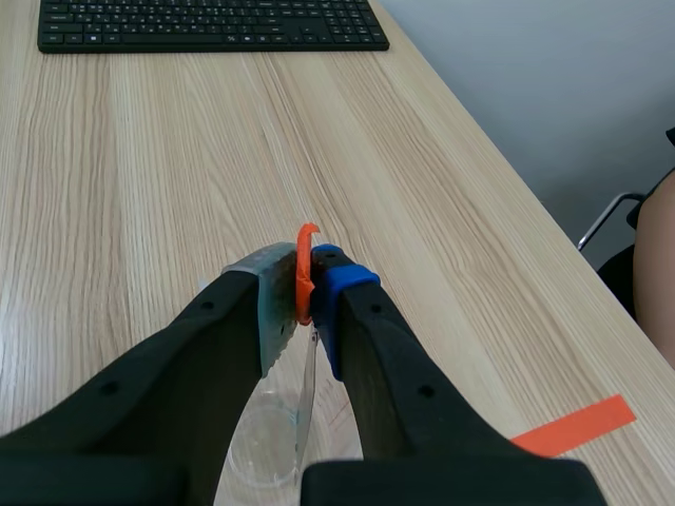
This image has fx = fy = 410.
<question>How far is the point at (24,31) located from the handle @ (304,283) in inches? Round it. Leave out the unit.</question>
<answer>22</answer>
<question>Depth of the handle @ (304,283) from the viewer in inches? Round it. Leave out the unit.</question>
<answer>5</answer>
<question>The point at (571,339) — depth in inches? Round it. Leave out the unit.</question>
<answer>13</answer>
<question>How far does the point at (97,281) lie from the point of view of this shot in inches? Round it. Leave out the unit.</question>
<answer>12</answer>
<question>Need the farther of the point at (24,31) and the point at (635,438) from the camera.</question>
<answer>point at (24,31)</answer>
<question>Next: the point at (406,170) or the point at (331,266), which is closer to the camera?</question>
<answer>point at (331,266)</answer>
<question>I want to know how far the point at (232,295) is from the camera. [inches] Round it. Leave out the unit.</question>
<answer>4</answer>
